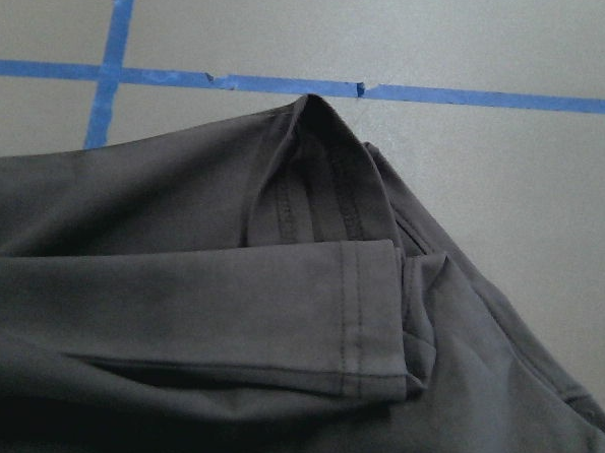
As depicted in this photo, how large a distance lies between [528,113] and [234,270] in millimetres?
185

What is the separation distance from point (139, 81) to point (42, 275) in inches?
4.37

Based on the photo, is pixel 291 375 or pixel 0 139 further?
pixel 0 139

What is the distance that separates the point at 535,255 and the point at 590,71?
0.133 meters

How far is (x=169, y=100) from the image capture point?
0.232 meters

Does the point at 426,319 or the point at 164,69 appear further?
the point at 164,69

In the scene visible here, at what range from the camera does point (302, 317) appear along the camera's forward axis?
0.173m

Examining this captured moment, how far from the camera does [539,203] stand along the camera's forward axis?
230 millimetres

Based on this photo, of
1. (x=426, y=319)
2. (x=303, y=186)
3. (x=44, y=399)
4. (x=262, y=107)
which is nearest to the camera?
(x=44, y=399)

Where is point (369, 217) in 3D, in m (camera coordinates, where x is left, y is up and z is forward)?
(-0.029, 0.004, 0.204)

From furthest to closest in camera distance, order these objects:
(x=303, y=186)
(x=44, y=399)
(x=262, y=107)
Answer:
(x=262, y=107) > (x=303, y=186) > (x=44, y=399)

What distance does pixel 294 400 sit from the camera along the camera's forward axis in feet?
0.547

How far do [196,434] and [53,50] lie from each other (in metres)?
0.198

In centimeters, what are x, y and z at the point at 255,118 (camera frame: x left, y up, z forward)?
(2.1, 4.9, 21.5)

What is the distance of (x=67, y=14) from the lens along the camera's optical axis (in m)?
0.248

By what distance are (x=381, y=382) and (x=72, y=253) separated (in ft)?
0.423

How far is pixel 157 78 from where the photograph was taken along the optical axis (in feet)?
0.777

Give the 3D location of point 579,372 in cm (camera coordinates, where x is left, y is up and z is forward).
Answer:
(-11.6, -6.1, 19.6)

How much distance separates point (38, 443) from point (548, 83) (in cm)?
29.8

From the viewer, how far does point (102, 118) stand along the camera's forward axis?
0.224m

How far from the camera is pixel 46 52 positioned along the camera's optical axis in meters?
0.236

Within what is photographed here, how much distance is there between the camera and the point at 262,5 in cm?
26.7

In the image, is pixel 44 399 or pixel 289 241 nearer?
pixel 44 399
